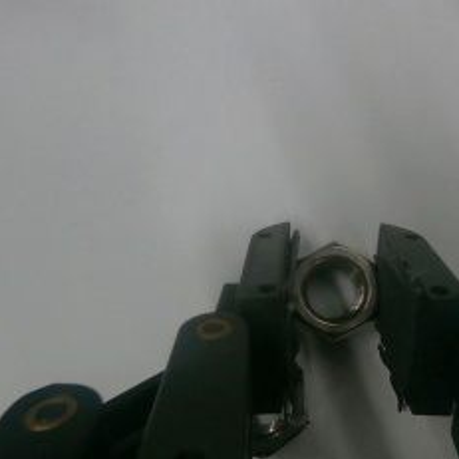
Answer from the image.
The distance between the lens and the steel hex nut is 0.094 metres.
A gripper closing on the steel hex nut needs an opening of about 0.018 metres.
